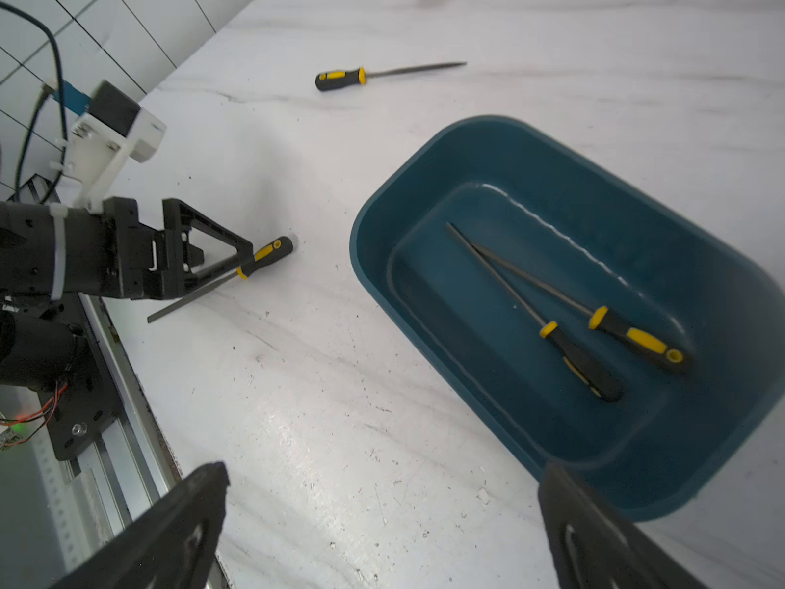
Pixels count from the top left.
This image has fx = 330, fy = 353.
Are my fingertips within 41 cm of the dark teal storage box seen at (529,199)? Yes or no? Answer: yes
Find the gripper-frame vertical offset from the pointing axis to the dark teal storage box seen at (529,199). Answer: 3.0 cm up
